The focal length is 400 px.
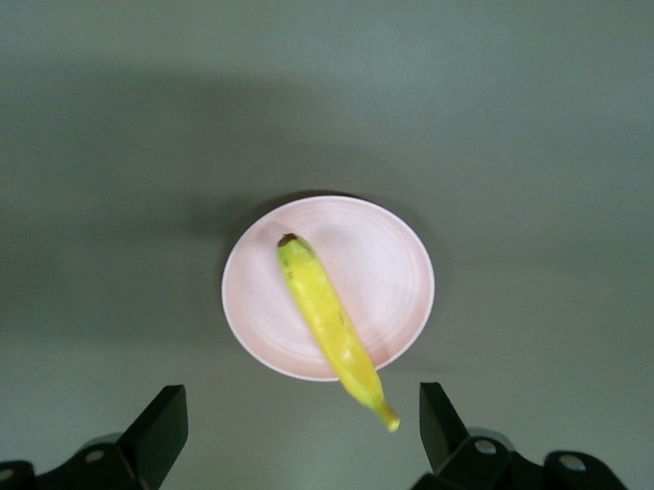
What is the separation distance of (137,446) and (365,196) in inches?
10.87

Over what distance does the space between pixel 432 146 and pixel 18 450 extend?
56.6 centimetres

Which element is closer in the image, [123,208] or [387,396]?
[123,208]

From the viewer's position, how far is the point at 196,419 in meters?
0.45

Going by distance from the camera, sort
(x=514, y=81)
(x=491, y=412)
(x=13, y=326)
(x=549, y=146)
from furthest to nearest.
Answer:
(x=491, y=412) → (x=13, y=326) → (x=549, y=146) → (x=514, y=81)

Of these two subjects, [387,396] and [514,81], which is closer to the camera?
[514,81]

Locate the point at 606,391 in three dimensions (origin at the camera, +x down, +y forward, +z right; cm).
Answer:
(16.9, 45.5, 32.2)

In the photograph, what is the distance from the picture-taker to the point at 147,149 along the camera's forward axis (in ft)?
1.09

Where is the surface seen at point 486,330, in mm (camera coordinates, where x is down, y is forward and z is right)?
(88, 415, 166)

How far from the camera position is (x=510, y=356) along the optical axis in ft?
1.41

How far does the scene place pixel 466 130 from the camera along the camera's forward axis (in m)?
0.34

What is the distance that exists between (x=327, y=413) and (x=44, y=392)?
0.31 metres

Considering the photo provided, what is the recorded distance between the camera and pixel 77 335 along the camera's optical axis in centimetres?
40.0

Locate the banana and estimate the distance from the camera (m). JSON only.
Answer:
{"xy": [327, 320], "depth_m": 0.359}

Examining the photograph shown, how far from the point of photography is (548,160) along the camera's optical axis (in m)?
0.35

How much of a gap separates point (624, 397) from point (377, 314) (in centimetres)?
32.6

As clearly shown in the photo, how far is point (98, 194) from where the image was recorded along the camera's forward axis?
1.132ft

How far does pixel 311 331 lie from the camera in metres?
0.37
